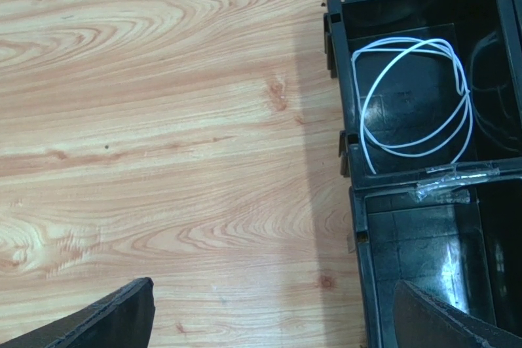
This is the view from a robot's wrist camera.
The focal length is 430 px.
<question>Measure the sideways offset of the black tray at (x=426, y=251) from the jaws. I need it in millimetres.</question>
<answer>123 mm right</answer>
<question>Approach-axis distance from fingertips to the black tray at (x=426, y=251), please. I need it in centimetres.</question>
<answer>13.3 cm</answer>
